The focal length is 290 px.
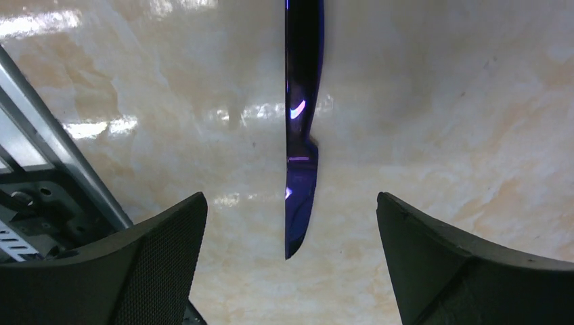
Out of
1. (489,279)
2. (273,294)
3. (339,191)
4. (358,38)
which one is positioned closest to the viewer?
(489,279)

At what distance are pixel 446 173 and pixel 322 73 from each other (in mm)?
103

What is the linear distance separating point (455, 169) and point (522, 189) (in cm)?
5.2

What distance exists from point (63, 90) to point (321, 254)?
0.207 m

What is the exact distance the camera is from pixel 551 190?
18.8 centimetres

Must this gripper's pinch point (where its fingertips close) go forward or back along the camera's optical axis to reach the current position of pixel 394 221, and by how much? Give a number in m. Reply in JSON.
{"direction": "back", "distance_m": 0.026}

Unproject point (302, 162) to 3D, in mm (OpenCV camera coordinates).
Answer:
(6, 0, 177)

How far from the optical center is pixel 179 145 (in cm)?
17.6

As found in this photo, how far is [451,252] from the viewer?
0.078 meters

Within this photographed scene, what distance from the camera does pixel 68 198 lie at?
0.658 ft

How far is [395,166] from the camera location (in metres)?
0.180

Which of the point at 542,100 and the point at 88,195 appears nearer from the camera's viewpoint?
the point at 542,100

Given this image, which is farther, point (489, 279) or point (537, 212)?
point (537, 212)

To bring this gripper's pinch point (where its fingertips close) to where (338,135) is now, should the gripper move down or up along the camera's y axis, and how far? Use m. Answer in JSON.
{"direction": "up", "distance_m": 0.035}

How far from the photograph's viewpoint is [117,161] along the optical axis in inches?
7.32

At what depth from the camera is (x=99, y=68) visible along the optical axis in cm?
14.6

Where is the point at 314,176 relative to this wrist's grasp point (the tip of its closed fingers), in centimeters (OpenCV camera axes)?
(1.4, -1.1, 3.4)

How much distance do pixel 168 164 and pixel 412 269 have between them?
152mm

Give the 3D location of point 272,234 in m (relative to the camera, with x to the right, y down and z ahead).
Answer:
(-0.015, 0.056, 0.229)

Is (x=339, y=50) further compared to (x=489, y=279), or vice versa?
(x=339, y=50)

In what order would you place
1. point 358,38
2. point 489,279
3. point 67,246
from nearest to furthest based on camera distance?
point 489,279
point 358,38
point 67,246

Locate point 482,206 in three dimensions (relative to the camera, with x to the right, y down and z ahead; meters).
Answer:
(0.131, 0.031, 0.200)

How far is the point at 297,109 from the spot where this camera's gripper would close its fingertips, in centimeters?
4.7

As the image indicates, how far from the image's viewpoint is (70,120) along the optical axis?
0.167 metres

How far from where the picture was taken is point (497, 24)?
126 millimetres

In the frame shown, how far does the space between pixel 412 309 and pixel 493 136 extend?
11.4 centimetres

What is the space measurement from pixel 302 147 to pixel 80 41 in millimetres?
122
